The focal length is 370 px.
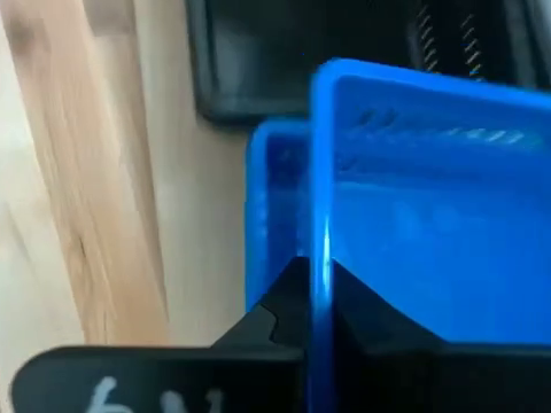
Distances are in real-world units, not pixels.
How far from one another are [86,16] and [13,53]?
5.0cm

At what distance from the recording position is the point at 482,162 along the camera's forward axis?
0.143m

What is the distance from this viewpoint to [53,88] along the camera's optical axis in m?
0.223

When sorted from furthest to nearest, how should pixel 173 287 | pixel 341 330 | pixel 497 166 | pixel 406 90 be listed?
1. pixel 173 287
2. pixel 497 166
3. pixel 406 90
4. pixel 341 330

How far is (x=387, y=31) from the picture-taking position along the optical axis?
0.872 ft

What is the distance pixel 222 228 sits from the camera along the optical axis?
0.655ft

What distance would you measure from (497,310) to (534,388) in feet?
0.463

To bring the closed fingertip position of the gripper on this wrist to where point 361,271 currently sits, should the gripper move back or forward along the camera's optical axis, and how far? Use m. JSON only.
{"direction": "forward", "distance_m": 0.035}

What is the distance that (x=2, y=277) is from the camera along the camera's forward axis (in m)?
0.198

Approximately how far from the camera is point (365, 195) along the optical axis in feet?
0.490

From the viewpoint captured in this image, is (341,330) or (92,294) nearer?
(341,330)

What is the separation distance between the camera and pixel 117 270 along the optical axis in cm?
21.8

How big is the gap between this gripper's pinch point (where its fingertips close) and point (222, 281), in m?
0.097

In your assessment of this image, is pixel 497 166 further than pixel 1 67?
No

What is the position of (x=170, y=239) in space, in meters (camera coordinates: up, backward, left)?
(-0.017, -0.192, 0.055)

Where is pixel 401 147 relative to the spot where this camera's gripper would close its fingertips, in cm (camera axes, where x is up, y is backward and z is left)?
(4.0, -2.2, -3.5)

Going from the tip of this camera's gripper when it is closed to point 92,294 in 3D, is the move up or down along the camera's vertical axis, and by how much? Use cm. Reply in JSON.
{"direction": "down", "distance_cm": 3.2}

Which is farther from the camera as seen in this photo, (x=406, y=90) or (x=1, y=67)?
(x=1, y=67)

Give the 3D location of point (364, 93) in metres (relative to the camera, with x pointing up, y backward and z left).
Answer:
(0.031, -0.101, -0.024)

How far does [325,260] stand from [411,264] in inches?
3.30

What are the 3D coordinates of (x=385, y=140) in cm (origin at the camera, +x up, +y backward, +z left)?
(2.2, -12.7, -3.7)

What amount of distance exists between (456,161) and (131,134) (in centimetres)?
18.7

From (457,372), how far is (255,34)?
23.5 cm

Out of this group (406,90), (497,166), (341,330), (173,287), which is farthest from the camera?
(173,287)

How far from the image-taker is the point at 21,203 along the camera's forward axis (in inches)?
8.16

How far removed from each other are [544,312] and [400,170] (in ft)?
0.302

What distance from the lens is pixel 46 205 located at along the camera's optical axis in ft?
0.693
